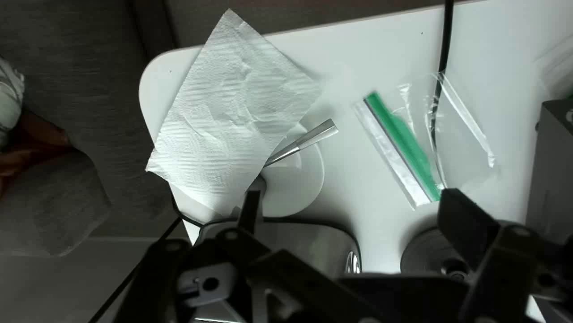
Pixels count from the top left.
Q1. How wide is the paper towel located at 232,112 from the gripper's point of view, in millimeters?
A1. approx. 159mm

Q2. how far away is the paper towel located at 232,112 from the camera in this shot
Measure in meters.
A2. approx. 0.436m

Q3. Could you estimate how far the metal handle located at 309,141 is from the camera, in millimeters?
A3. approx. 429mm

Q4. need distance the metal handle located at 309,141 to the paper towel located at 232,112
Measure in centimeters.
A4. approx. 10.9cm

